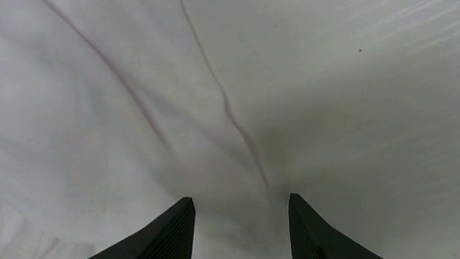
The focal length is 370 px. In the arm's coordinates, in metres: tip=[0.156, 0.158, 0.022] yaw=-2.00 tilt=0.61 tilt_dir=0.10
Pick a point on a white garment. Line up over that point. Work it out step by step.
White garment: at (91, 119)
Going straight down, the gripper lands at: (249, 192)
Error right in the picture: about -0.074 m
Error up in the picture: about 0.028 m
Picture right, in the arm's axes = (cos(yaw), sin(yaw)) = (cos(-2.00), sin(-2.00)) = (-0.416, -0.909)
Picture up, in the arm's axes = (-sin(yaw), cos(yaw)) = (0.909, -0.416)
Move = error right * picture right + error up * picture up = -0.074 * (-0.416, -0.909) + 0.028 * (0.909, -0.416) = (0.056, 0.056) m
Target = tip + move = (0.156, 0.158) + (0.056, 0.056) = (0.212, 0.214) m
Length of the move = sqrt(0.056^2 + 0.056^2) = 0.079 m
Lined up before the move (within 0.02 m)? 0.079 >= 0.02, so no
